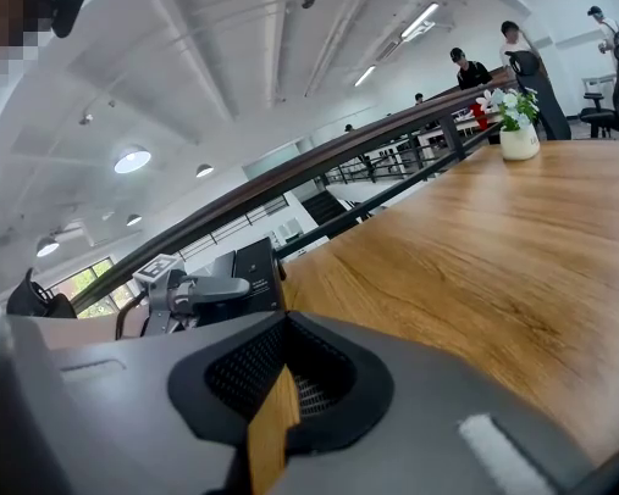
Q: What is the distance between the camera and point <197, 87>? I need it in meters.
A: 2.490
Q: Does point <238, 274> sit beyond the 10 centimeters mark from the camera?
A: Yes
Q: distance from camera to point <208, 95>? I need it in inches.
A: 115.9
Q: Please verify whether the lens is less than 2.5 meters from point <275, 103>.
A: No
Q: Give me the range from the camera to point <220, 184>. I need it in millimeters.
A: 5350
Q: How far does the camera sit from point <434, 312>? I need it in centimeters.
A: 21.1
